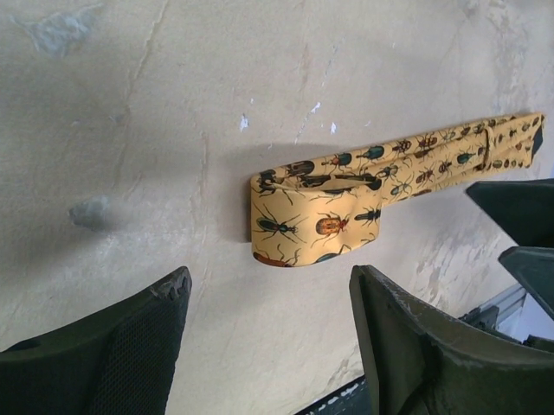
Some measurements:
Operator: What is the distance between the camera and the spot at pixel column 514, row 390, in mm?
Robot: 47 millimeters
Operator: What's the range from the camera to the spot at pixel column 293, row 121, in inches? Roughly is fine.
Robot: 9 inches
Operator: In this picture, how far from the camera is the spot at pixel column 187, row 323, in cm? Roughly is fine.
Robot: 21 centimeters
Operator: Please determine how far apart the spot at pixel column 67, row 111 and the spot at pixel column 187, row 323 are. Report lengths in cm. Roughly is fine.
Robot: 12 centimeters
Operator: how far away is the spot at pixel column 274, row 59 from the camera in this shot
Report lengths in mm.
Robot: 199 millimeters
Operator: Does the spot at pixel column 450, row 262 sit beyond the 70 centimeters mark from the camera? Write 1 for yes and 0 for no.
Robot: 0
